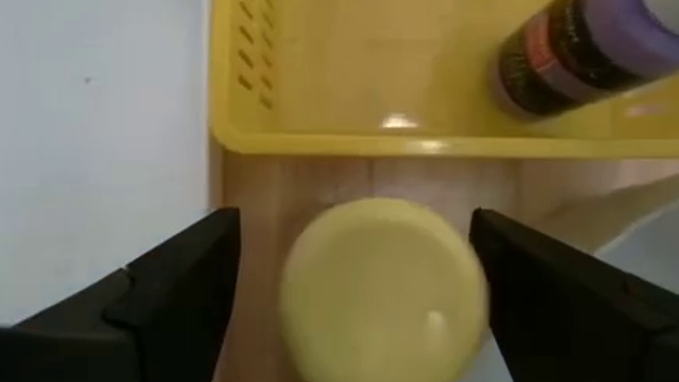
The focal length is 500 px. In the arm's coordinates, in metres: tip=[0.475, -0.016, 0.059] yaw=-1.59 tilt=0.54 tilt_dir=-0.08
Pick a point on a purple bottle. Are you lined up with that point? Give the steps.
Purple bottle: at (616, 19)
Where the gripper would land: (357, 229)
Error right in the image ≈ 0.058 m
Error up in the image ≈ 0.046 m
Image right, in the arm's axes = (cos(yaw), sin(yaw)) = (cos(-1.59), sin(-1.59)) = (-0.019, -1.000)
Image up, in the arm's axes = (-sin(yaw), cos(yaw)) = (1.000, -0.019)
Move = error right * image right + error up * image up = 0.058 * (-0.019, -1.000) + 0.046 * (1.000, -0.019) = (0.045, -0.059) m
New position = tip + move = (0.475, -0.016) + (0.045, -0.059) = (0.520, -0.075) m
Length of the move = sqrt(0.045^2 + (-0.059)^2) = 0.074 m
Lined up (within 0.02 m)? 0.074 >= 0.02, so no
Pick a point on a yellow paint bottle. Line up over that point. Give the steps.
Yellow paint bottle: at (383, 302)
Where the gripper would land: (357, 229)
Error right in the image ≈ -0.002 m
Error up in the image ≈ -0.010 m
Image right, in the arm's axes = (cos(yaw), sin(yaw)) = (cos(-1.59), sin(-1.59)) = (-0.019, -1.000)
Image up, in the arm's axes = (-sin(yaw), cos(yaw)) = (1.000, -0.019)
Move = error right * image right + error up * image up = -0.002 * (-0.019, -1.000) + (-0.010) * (1.000, -0.019) = (-0.010, 0.002) m
New position = tip + move = (0.475, -0.016) + (-0.010, 0.002) = (0.465, -0.014) m
Length of the move = sqrt((-0.010)^2 + 0.002^2) = 0.010 m
Lined up already (within 0.02 m)? 0.010 < 0.02, so yes
